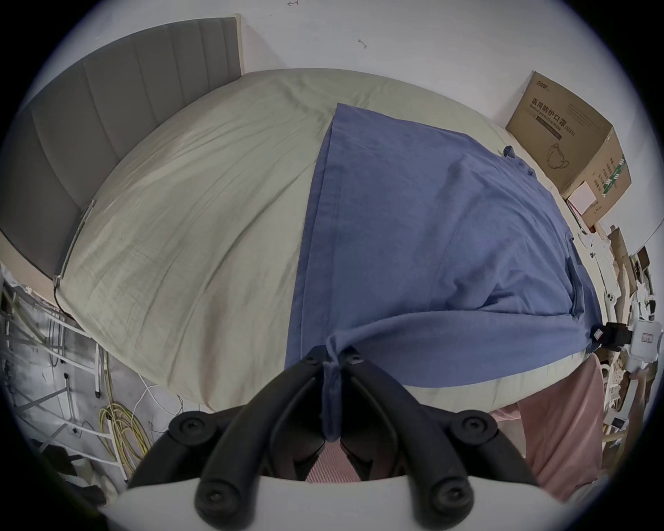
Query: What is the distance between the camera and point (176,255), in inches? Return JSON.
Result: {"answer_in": 5.8}
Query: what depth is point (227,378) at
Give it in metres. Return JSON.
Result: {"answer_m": 0.118}
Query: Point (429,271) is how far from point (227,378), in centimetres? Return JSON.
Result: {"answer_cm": 19.4}
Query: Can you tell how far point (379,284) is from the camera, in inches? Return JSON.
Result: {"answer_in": 6.4}
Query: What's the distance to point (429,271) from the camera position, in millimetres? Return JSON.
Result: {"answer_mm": 171}
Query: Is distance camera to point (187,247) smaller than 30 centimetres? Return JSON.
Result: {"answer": true}
